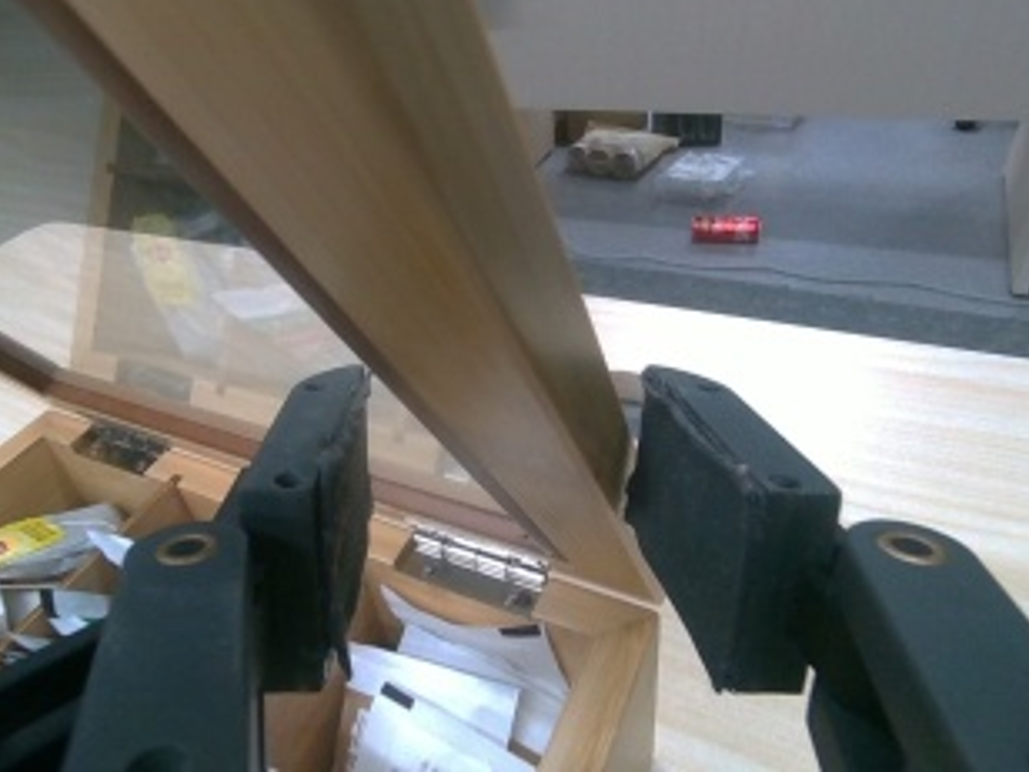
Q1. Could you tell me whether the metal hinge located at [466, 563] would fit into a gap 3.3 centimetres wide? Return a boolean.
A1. True

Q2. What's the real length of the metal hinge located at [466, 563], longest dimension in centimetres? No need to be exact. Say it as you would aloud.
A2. Four centimetres.

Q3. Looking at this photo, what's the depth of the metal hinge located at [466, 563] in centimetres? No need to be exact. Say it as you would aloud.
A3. Nineteen centimetres.

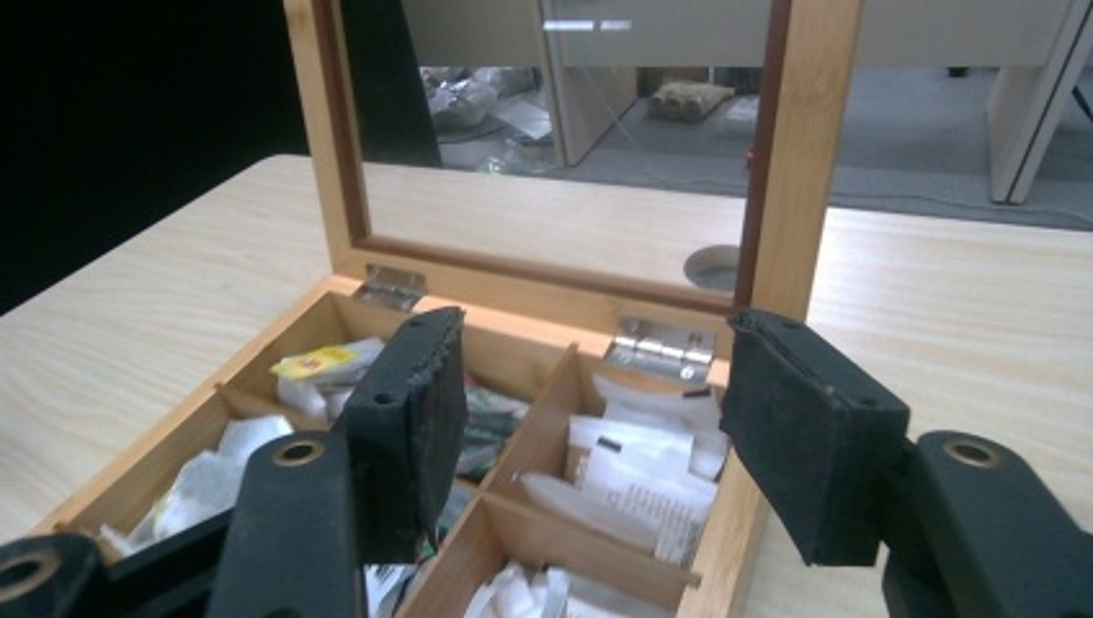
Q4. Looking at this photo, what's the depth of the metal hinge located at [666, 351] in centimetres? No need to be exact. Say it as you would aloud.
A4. Twenty-one centimetres.

